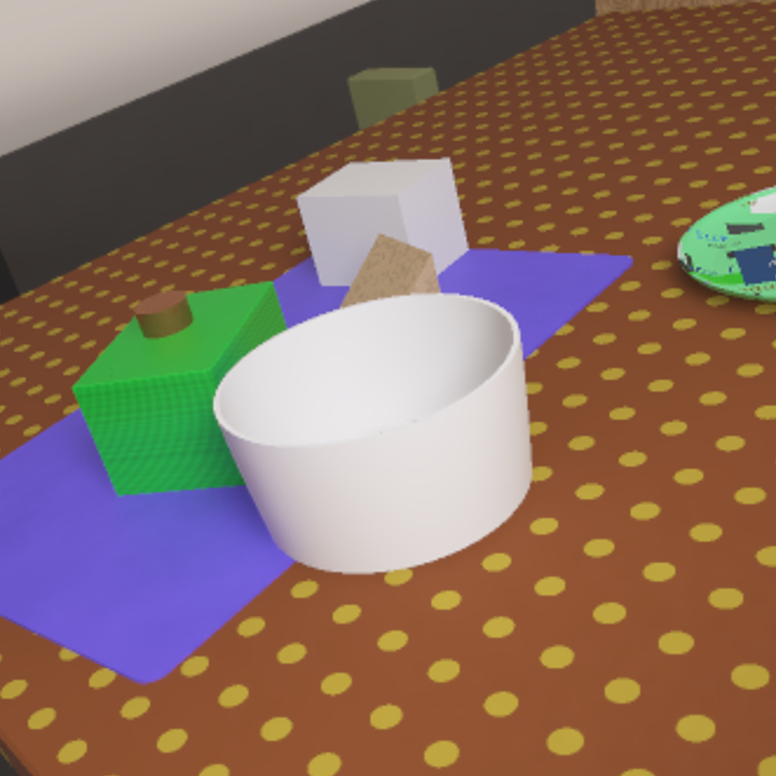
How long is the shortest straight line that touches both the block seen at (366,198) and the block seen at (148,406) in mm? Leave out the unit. 121
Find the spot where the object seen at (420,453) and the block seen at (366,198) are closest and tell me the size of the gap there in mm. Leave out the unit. 162
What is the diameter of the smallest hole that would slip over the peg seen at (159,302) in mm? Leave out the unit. 28
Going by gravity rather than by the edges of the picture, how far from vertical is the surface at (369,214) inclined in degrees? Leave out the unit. 0
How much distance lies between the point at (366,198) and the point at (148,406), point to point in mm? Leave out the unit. 228
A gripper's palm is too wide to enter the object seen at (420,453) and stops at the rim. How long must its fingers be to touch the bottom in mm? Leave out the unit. 62
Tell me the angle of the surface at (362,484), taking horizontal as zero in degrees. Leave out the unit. 86
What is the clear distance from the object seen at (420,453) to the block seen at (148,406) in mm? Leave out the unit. 13
